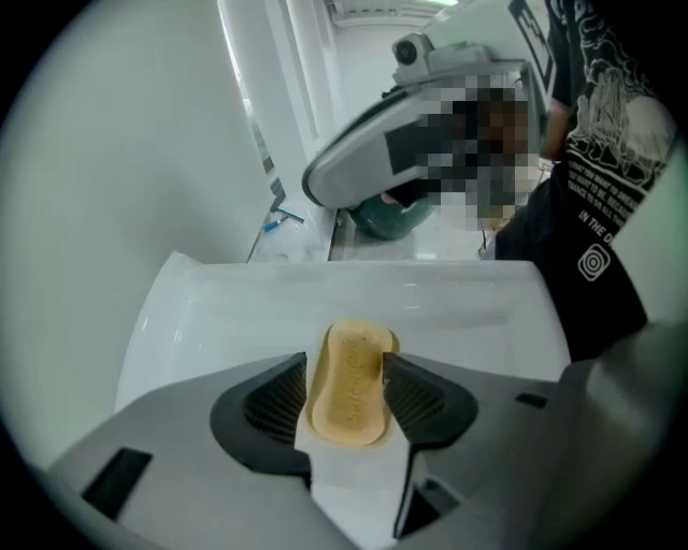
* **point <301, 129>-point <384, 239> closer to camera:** point <301, 129>
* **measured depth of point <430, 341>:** 5.1 inches
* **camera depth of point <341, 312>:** 6.1 inches
